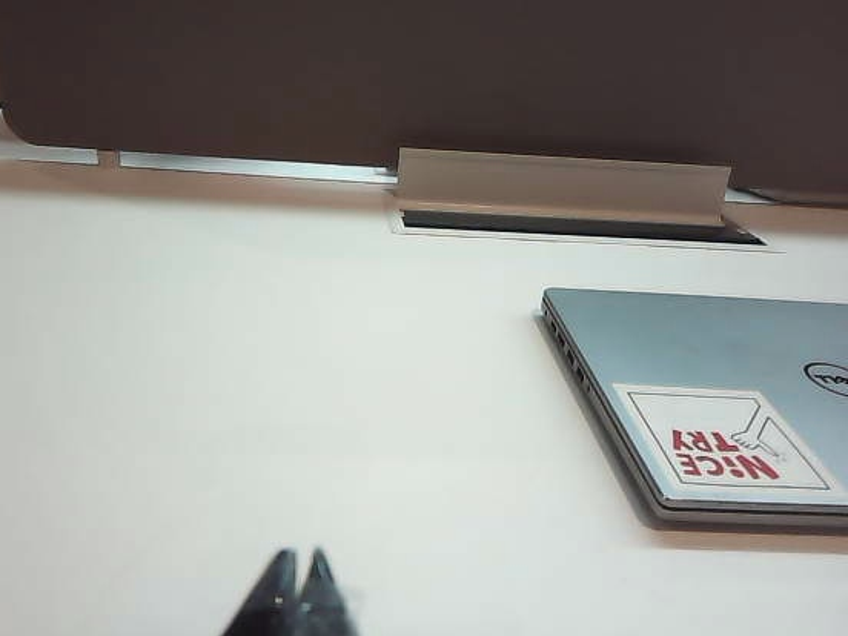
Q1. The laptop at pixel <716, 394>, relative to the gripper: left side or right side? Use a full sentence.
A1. The side of the gripper that the laptop at pixel <716, 394> is on is the right.

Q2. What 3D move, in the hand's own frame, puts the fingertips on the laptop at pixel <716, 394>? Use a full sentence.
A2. The hand-frame displacement from the fingertips to the laptop at pixel <716, 394> is 8.4in right, 6.8in down and 10.8in forward.

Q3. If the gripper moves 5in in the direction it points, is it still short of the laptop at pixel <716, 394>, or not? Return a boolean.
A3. true

